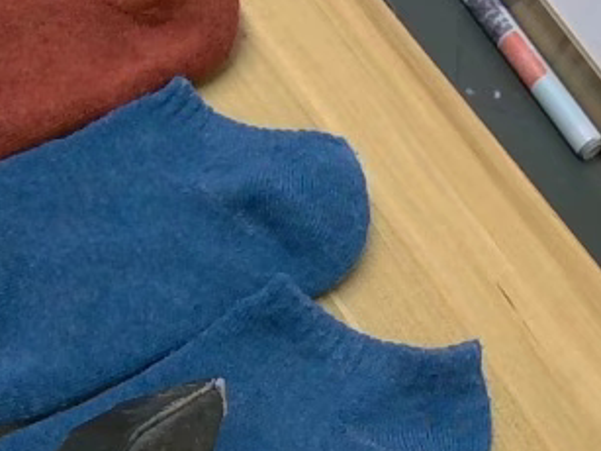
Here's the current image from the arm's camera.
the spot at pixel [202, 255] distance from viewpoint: 23.8 centimetres
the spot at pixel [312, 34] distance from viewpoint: 31.8 centimetres
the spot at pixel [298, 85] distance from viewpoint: 30.0 centimetres
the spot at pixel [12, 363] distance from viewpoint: 20.4 centimetres
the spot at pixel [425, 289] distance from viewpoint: 24.9 centimetres
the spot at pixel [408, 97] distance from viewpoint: 30.5 centimetres
